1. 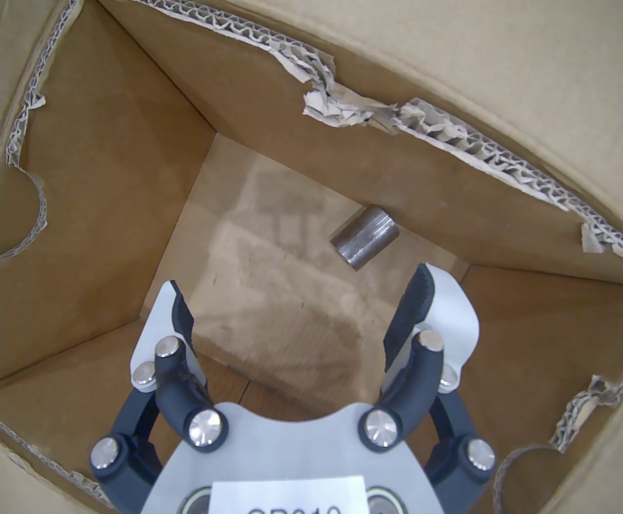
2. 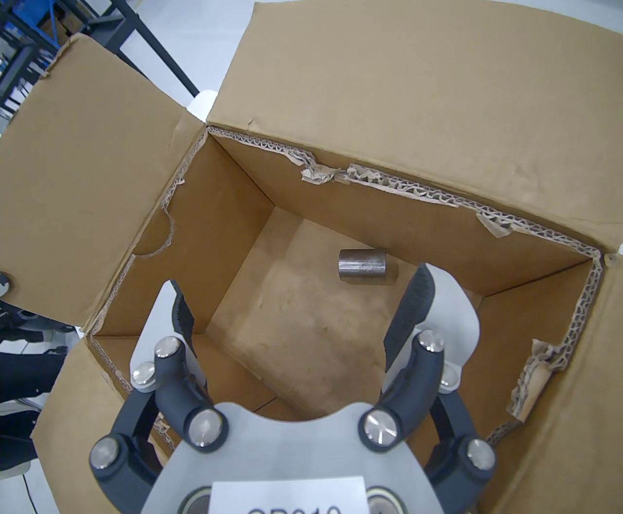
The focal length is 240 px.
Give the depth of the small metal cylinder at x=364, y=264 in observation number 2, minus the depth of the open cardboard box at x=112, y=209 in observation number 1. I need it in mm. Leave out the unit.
97
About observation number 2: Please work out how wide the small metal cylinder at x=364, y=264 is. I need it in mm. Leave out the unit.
52
